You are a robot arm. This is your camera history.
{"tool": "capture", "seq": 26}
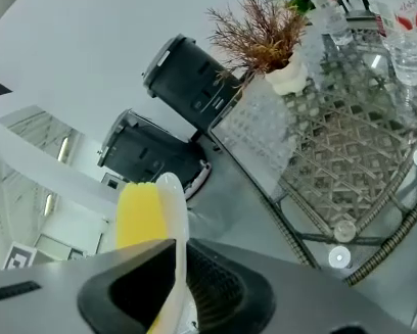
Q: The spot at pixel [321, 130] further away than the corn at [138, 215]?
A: Yes.
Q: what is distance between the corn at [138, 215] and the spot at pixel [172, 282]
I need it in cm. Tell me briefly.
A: Estimated: 6.3 cm.
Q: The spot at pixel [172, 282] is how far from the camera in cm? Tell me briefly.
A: Around 9.4 cm.
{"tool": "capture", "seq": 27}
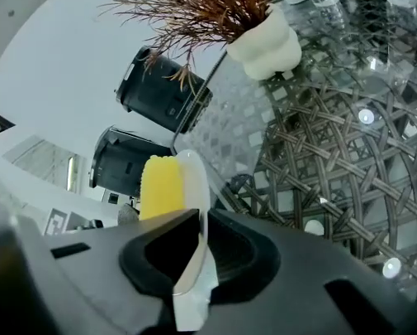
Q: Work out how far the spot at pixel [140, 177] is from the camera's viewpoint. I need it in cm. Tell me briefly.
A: Maybe 113.3 cm.
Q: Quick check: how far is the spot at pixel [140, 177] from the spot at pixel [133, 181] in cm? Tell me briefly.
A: Somewhere around 8.7 cm.
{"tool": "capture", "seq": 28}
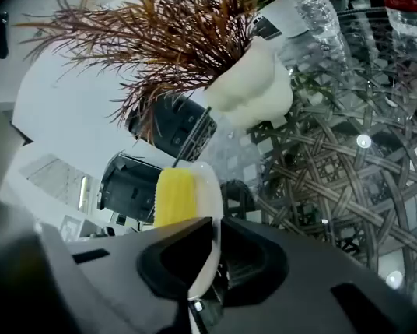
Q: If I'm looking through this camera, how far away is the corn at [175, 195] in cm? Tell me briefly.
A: Estimated at 13.6 cm.
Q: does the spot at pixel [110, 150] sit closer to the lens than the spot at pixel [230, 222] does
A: No.
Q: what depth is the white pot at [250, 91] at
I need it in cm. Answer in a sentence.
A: That's 9.9 cm.
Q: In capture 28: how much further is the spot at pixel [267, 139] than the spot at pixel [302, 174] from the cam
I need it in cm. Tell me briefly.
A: Roughly 5.0 cm.
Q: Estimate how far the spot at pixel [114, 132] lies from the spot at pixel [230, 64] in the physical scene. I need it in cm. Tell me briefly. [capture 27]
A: Approximately 126.1 cm.
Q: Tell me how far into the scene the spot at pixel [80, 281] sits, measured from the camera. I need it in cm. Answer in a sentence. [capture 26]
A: It's roughly 4.1 cm from the lens.
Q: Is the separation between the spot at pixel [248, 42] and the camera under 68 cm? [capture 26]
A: Yes.
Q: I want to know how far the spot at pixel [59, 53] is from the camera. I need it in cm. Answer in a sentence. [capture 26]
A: That's 107.8 cm.
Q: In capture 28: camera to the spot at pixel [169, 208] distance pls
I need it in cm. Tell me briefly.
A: 13.4 cm from the camera.
